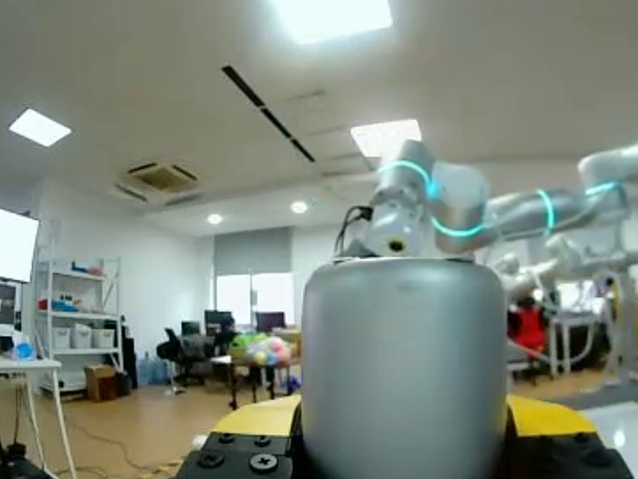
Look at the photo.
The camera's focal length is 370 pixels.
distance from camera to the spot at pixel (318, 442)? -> approx. 8 cm
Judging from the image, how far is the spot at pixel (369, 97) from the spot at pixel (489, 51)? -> approx. 101 cm
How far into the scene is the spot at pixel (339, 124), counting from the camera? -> approx. 323 cm
